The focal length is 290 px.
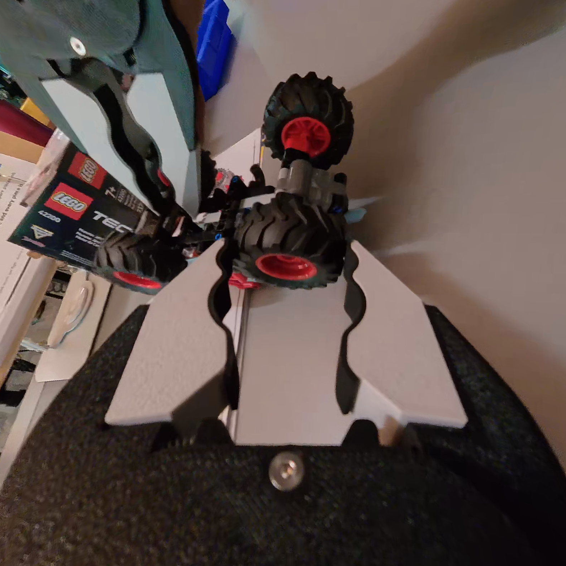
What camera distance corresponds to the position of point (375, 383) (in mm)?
69

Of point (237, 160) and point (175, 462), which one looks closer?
point (175, 462)

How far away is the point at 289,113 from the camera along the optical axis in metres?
0.16

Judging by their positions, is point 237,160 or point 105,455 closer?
point 105,455

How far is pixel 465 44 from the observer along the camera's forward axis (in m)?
0.23

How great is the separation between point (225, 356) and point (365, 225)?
177mm

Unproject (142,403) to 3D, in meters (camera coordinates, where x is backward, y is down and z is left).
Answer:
(-0.066, 0.027, 0.031)

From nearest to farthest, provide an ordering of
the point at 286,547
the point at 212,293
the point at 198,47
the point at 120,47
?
the point at 286,547 < the point at 212,293 < the point at 120,47 < the point at 198,47

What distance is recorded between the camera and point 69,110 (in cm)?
15.9

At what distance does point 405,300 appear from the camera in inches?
3.73

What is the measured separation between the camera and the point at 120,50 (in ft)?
0.42

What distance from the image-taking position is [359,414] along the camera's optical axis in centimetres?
7.3

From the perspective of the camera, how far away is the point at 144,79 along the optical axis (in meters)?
0.14

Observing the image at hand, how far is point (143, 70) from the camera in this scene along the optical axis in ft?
0.45

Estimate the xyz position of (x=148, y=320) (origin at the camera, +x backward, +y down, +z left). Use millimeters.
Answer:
(-88, 11, 40)

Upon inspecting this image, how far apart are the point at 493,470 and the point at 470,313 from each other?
12.7cm

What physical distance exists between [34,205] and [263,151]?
9.44 inches

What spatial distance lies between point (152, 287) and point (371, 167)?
19.5 cm

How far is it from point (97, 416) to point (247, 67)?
53.9cm

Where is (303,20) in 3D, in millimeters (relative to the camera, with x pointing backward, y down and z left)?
(-401, -378, -31)

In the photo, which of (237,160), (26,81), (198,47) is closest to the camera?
(26,81)

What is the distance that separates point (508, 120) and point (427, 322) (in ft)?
0.62

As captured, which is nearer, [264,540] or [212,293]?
[264,540]
